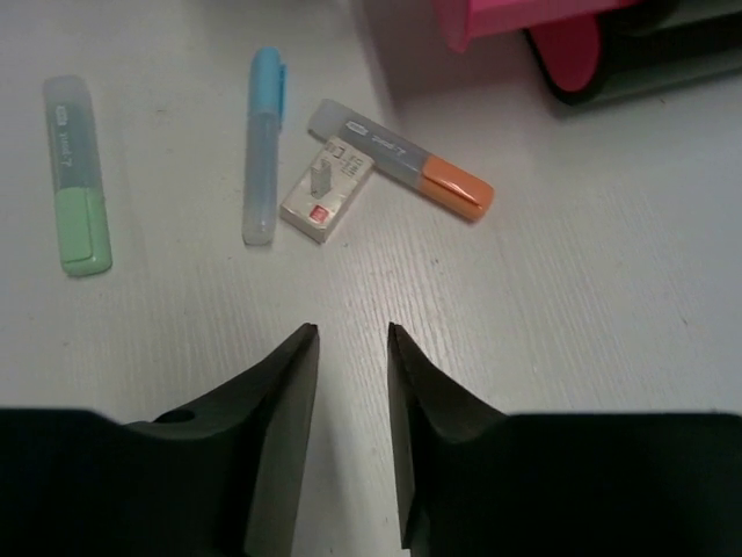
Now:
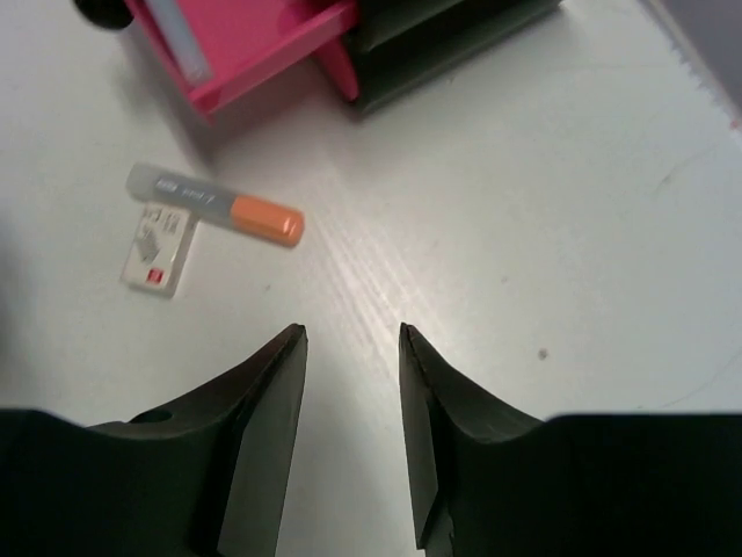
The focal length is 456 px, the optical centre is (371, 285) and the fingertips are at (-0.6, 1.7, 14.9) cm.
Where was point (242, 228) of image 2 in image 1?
[426, 189]
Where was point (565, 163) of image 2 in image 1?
out of view
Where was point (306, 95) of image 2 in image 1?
[511, 76]
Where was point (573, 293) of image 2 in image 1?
out of view
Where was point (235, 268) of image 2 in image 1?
[403, 230]
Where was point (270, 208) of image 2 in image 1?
[464, 175]
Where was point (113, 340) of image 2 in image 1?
[252, 270]
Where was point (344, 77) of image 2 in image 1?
[580, 61]
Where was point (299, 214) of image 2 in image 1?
[491, 190]
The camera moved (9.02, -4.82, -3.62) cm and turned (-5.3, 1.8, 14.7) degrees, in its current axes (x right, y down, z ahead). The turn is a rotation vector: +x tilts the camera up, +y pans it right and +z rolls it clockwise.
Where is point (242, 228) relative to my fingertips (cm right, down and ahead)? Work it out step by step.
Same point in image 1: (426, 189)
Lens distortion: small
Without the rotation = (426, 189) rotated by (5.3, -1.8, -14.7) degrees = (381, 135)
Shift in x = 381 - 242 = 139 px
Pixels from centre = 381 - 371 = 10 px
Depth = (focal length * move right - pixels from centre * move ahead) / shift = (456 * 9.02 - 10 * (-3.62)) / 139 = (4113.12 - (-36.2)) / 139 = 4149.32 / 139 = 29.9 cm
Right of the camera = (x - centre x) * depth / focal length = (242 - 371) * 29.9 / 456 = -8.5 cm
Down from the camera = (y - centre y) * depth / focal length = (228 - 285) * 29.9 / 456 = -3.7 cm
From the fingertips = (right, down, depth) - fingertips = (-8.5, -3.7, 29.9) - (-0.6, 1.7, 14.9) = (-7.9, -5.4, 15.0) cm
Would closing now pinch that exact spot? no
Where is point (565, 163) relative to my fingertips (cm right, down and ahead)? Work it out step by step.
Same point in image 1: out of view, so can't triangulate
Depth by eye ≈ 32.8 cm
Right of the camera ≈ 14.1 cm
Down from the camera ≈ -8.9 cm
From the fingertips = (right, down, depth) - fingertips = (14.1, -8.9, 32.8) - (-0.6, 1.7, 14.9) = (14.7, -10.6, 17.9) cm
Would closing now pinch that exact spot? no
